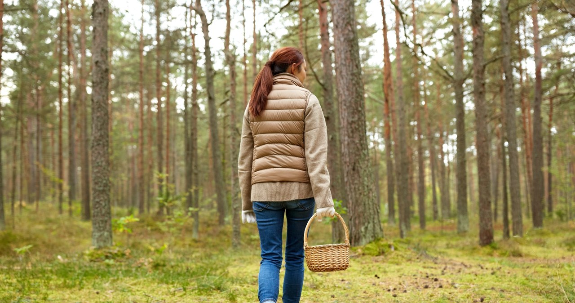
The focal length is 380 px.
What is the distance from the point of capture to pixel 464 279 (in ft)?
16.4

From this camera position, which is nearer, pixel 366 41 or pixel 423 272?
pixel 423 272

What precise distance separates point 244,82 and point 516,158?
1211cm

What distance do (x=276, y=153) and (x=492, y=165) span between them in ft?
91.8

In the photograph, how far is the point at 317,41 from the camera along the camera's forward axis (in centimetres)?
1727

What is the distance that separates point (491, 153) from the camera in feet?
95.6

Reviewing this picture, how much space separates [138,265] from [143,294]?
85.4 inches

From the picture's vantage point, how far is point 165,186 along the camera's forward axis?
40.8 ft

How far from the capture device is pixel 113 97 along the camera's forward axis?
27266 millimetres

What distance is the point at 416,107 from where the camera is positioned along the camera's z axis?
61.1ft

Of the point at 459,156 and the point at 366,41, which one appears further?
the point at 366,41

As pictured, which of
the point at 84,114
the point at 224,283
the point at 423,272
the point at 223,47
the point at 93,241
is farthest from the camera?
the point at 84,114

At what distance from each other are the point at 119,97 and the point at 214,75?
18.7 metres

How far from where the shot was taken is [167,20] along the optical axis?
57.2 ft

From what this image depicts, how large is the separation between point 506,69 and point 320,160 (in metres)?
10.2

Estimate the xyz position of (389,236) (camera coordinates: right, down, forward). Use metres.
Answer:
(3.90, 3.23, 14.69)

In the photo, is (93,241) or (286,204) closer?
(286,204)

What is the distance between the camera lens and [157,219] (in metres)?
16.8

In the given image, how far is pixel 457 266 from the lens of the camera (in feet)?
20.8

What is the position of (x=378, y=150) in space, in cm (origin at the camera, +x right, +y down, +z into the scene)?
(763, -9, 3225)

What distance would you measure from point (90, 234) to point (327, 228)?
31.6ft

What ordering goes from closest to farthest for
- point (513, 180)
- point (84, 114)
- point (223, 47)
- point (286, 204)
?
point (286, 204), point (513, 180), point (223, 47), point (84, 114)

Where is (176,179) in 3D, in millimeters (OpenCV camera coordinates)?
(-8346, 2116, 28984)
